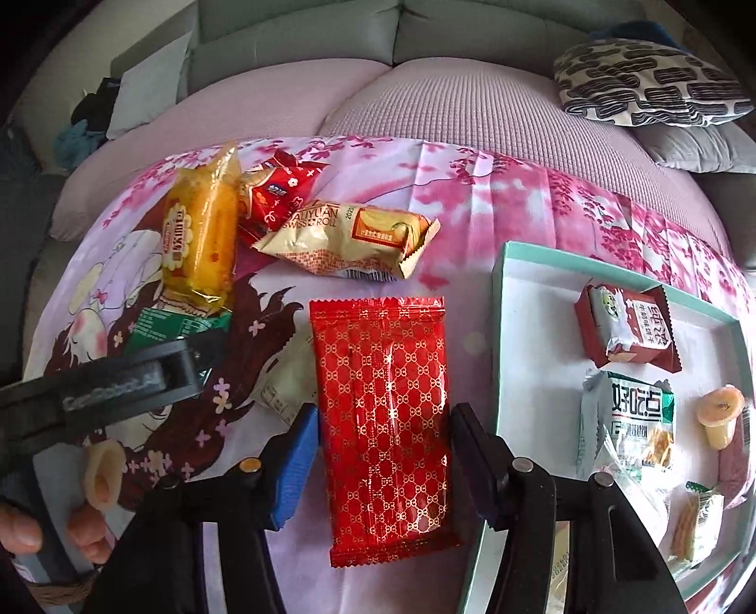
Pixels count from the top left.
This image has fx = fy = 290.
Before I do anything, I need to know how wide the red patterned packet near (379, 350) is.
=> Somewhere near 5.0 centimeters.
